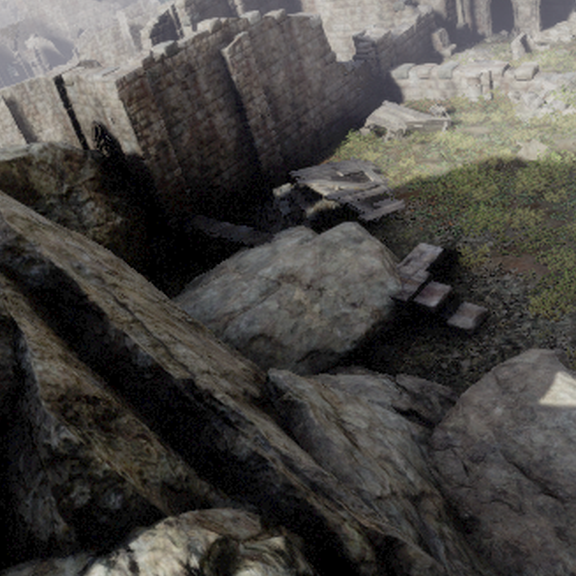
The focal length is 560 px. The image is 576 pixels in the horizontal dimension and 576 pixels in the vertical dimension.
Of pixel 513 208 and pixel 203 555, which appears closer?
pixel 203 555

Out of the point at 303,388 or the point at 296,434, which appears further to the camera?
the point at 303,388

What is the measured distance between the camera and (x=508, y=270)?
1608 cm

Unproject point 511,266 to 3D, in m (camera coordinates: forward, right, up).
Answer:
(16.15, 5.85, 0.72)

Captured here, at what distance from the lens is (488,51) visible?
1202 inches

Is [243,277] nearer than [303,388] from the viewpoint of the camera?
No

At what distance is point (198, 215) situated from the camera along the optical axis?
69.2ft

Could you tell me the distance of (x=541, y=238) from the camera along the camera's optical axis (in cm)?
1676

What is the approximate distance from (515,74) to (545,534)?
68.6 feet

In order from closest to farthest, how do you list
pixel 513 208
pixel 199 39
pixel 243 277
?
pixel 243 277, pixel 513 208, pixel 199 39

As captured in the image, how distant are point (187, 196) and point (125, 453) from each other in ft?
53.1

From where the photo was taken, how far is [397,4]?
3055 centimetres

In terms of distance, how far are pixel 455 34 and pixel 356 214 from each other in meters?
22.1

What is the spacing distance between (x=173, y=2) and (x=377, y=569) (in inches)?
1172

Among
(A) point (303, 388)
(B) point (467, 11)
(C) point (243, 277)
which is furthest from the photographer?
(B) point (467, 11)

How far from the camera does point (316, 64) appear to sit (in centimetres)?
2484

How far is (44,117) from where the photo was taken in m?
36.8

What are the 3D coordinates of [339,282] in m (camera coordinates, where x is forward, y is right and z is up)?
(15.29, 1.26, 0.24)

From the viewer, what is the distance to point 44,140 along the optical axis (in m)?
37.6

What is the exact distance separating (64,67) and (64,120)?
2.17 meters

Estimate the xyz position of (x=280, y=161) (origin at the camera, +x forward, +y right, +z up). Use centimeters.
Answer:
(2427, -35, 561)

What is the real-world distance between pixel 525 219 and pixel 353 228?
16.8ft

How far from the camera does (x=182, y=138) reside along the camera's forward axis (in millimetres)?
20527
